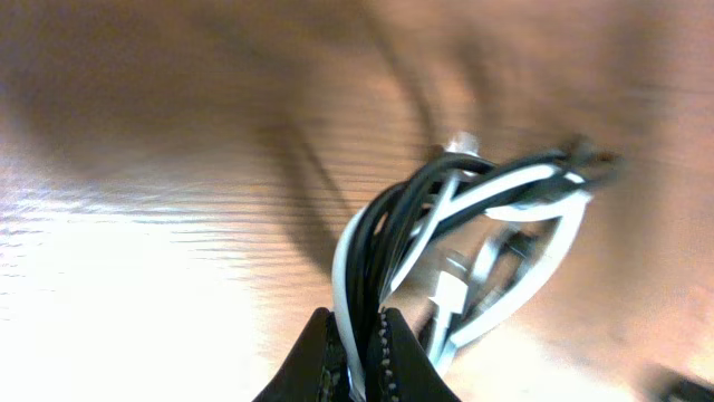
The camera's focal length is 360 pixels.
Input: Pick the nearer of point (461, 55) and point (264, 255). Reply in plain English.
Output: Point (264, 255) is the nearer one.
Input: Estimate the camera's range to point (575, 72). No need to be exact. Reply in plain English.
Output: The camera is 23 centimetres from point (575, 72).
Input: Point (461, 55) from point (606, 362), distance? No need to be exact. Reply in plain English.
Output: It's about 43 centimetres.
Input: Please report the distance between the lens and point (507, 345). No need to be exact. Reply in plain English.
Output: Around 28 centimetres.
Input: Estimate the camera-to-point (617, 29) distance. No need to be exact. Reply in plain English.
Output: Close to 24 centimetres.
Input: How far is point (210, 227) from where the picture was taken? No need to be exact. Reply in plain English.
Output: It's about 13 centimetres away.
